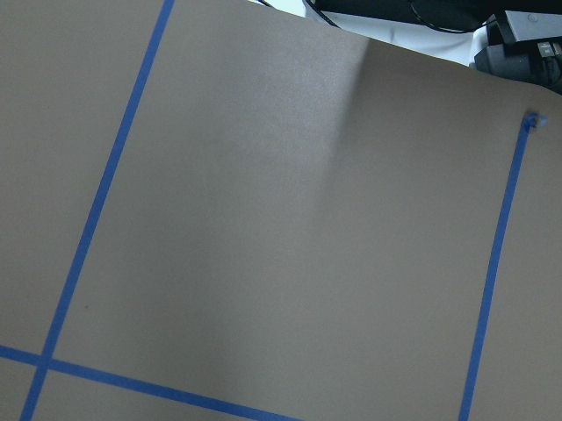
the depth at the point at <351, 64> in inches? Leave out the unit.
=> 17.0
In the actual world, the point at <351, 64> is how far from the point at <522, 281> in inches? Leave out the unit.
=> 11.4
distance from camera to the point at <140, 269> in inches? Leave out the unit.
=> 15.3
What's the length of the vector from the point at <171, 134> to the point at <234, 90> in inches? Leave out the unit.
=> 3.1
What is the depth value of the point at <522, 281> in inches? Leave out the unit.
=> 16.5
